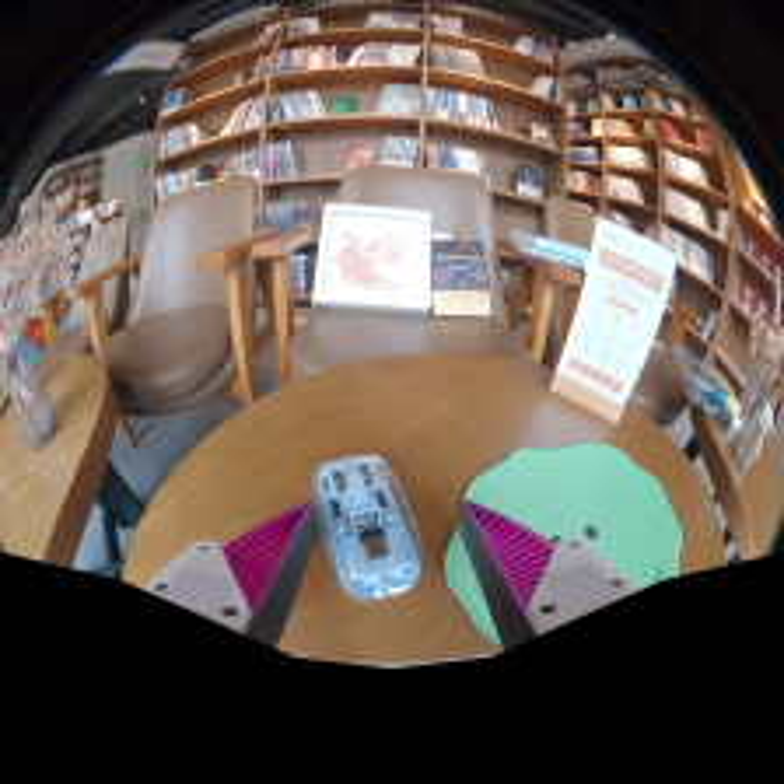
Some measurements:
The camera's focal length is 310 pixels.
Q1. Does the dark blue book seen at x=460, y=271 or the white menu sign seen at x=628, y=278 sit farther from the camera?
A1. the dark blue book

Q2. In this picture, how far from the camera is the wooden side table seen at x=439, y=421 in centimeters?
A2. 29.4 centimeters

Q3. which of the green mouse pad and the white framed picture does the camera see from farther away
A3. the white framed picture

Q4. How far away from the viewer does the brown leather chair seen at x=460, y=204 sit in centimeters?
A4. 76.5 centimeters

